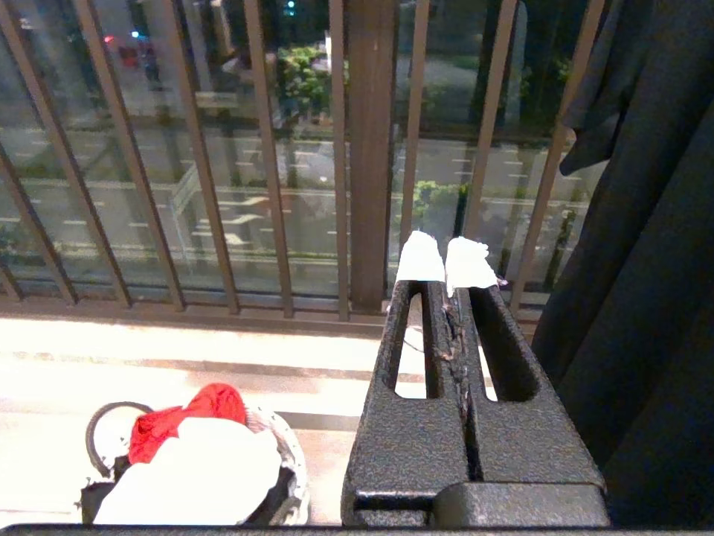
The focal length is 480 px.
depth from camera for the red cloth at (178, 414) about 91 cm
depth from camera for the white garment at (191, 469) about 76 cm
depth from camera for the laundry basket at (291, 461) about 88 cm
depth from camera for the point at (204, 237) about 106 cm
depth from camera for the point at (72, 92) about 86 cm
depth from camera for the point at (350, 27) about 73 cm
